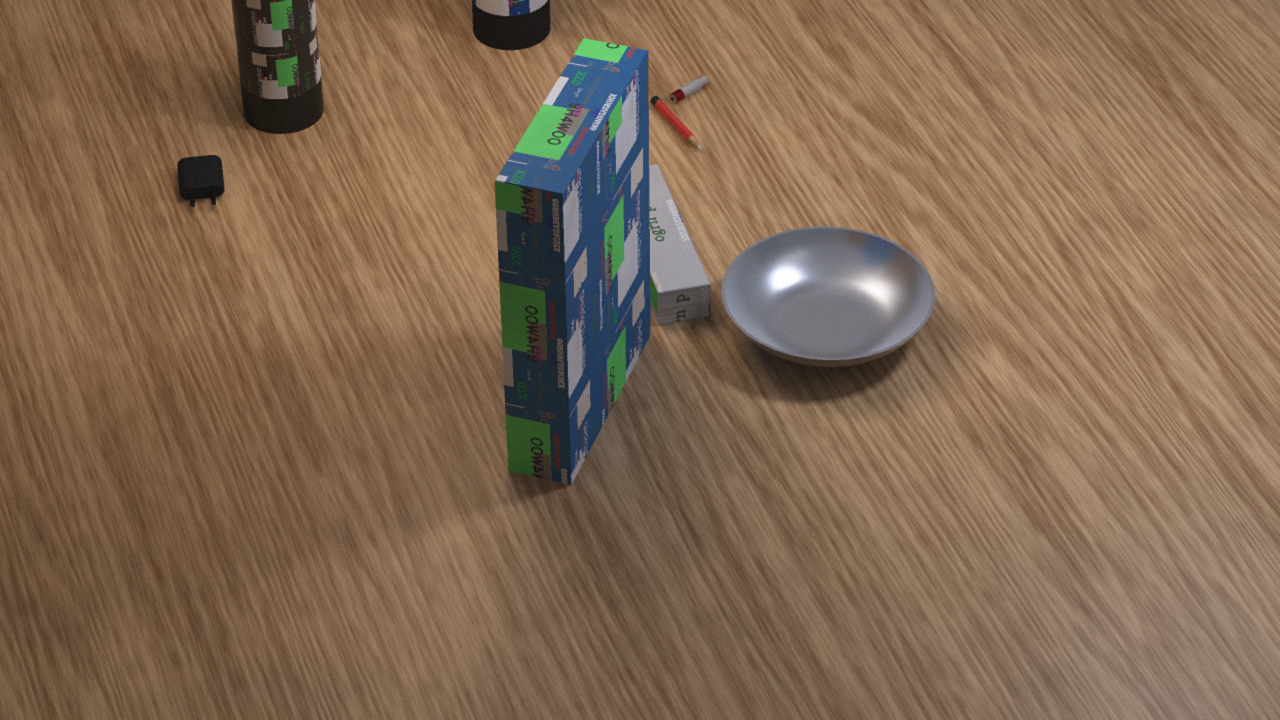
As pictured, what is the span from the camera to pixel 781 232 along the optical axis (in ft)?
9.110

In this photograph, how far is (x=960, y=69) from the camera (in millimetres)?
3034

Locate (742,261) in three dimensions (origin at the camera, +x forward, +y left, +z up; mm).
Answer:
(2752, -89, 86)

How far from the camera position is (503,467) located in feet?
8.539

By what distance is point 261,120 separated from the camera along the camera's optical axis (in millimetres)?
2958

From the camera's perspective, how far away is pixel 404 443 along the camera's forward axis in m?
2.626

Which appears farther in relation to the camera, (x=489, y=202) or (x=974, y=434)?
(x=489, y=202)

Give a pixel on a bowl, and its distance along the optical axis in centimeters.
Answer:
(828, 295), 276.5 centimeters

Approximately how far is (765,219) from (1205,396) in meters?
0.440

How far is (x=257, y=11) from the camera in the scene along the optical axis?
9.435ft

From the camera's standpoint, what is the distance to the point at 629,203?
257.9 cm

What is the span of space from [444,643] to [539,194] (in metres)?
0.356

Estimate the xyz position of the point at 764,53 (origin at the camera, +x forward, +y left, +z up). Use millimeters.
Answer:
(3058, -120, 296)

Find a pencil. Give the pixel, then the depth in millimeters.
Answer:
[674, 121], 2959 millimeters

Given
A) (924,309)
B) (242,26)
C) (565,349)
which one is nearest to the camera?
(565,349)

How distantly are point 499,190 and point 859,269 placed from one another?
474mm

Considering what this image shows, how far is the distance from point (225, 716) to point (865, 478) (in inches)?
22.16

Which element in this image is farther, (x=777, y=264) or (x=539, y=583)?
(x=777, y=264)

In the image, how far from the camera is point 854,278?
277.4 centimetres
